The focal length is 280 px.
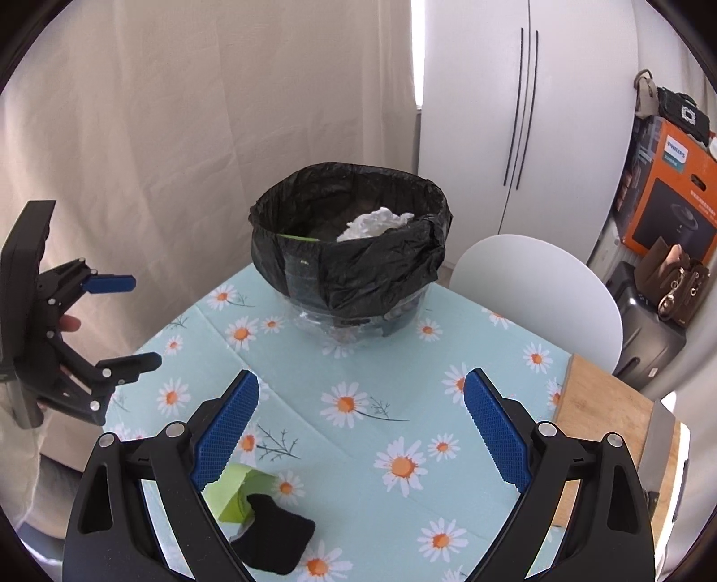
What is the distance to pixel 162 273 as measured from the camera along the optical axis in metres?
0.551

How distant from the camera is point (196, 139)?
1.548 ft

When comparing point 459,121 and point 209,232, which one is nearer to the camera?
point 209,232

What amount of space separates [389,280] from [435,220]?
7.5 centimetres

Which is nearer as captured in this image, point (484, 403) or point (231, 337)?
point (484, 403)

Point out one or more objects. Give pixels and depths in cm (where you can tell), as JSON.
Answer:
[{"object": "knife", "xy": [659, 452]}, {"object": "green scrap", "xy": [240, 493], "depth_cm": 18.7}]

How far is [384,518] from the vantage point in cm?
22.4

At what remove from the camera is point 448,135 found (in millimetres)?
1117

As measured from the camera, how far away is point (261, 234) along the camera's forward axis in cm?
26.9

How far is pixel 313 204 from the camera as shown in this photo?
42.6 centimetres

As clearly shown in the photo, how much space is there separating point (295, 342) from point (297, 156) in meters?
0.601

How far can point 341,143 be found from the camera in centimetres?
84.5

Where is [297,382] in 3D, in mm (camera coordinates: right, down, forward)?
(-80, 112, 349)

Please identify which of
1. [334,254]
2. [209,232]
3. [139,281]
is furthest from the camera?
[209,232]

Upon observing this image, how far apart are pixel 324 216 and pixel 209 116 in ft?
1.312

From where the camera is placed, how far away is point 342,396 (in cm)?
33.4

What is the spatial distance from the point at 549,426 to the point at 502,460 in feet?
0.063

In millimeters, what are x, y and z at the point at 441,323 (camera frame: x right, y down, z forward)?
(128, 39, 410)
